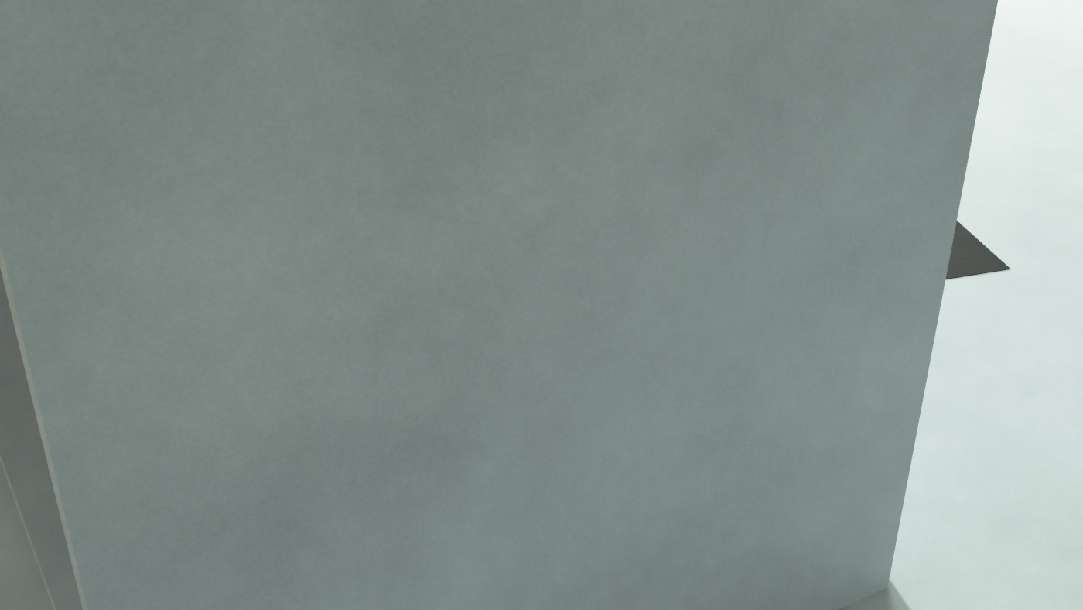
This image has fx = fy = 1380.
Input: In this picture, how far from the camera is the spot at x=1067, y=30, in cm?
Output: 73.6cm from the camera.
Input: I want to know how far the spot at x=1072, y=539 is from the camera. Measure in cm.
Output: The depth is 39.8cm.
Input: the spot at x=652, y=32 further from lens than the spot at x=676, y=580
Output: No.
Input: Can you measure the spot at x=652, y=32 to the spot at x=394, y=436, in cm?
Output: Somewhere around 9.0cm.
